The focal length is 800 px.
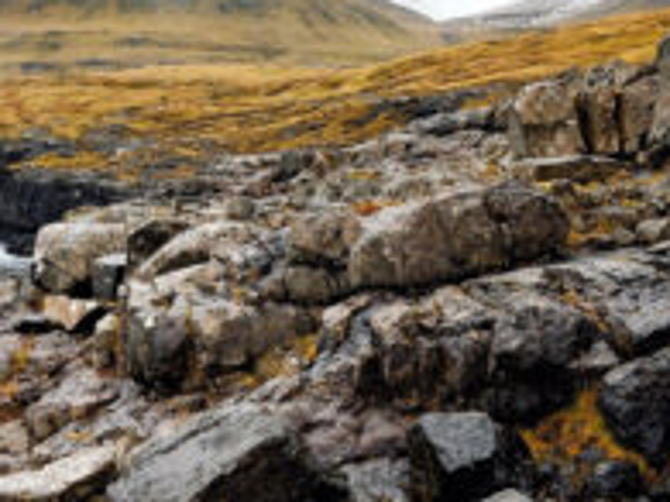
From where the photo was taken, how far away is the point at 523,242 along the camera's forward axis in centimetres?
1620

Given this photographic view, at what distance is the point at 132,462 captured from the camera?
1155 cm

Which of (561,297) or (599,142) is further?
(599,142)

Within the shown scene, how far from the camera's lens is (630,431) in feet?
38.1

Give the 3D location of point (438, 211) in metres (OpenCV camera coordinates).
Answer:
(2.07, -0.70, 16.25)

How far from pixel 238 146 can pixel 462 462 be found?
237ft

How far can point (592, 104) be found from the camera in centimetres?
2224

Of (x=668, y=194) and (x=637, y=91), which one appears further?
(x=637, y=91)

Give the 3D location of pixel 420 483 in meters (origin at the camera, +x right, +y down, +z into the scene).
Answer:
(1.28, 3.47, 11.53)

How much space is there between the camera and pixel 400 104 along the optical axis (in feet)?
258

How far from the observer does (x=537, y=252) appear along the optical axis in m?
16.2

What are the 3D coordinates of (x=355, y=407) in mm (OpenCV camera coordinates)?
(366, 2759, 13709)

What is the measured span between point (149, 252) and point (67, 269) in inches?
129

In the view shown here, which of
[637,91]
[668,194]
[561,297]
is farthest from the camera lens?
[637,91]

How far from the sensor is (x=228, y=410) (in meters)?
12.4

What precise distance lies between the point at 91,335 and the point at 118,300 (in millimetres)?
1171

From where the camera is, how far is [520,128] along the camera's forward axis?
2375 centimetres

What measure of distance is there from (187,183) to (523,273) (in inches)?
1697

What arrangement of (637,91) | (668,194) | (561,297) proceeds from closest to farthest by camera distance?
(561,297)
(668,194)
(637,91)

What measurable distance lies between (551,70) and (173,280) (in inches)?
2333

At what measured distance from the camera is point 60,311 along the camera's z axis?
21.7m

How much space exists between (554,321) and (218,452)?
583 cm

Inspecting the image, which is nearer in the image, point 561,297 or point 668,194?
point 561,297
